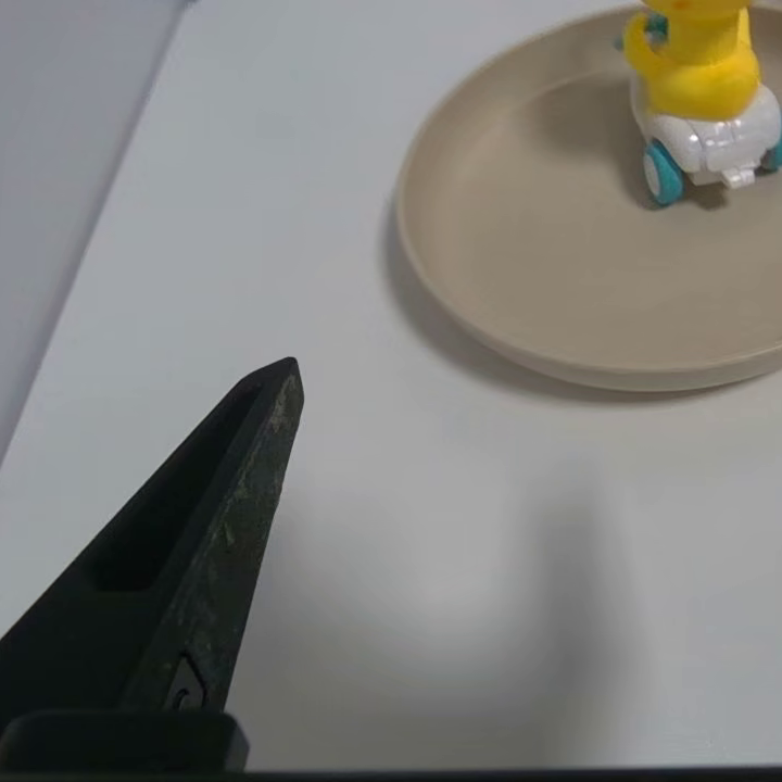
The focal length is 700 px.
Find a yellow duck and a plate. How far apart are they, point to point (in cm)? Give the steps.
Yellow duck: at (697, 72), depth ≈ 26.1 cm
Plate: at (634, 297), depth ≈ 27.6 cm
Difference in the image plane ≈ 8.5 cm
Depth difference = 27.6 − 26.1 = 1.5 cm
Distance = √(difference in the image plane² + depth difference²) = √(8.5² + 1.5²) = 8.6 cm
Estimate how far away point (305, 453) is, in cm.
27.2
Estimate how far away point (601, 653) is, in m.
0.21
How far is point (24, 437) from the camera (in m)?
0.31
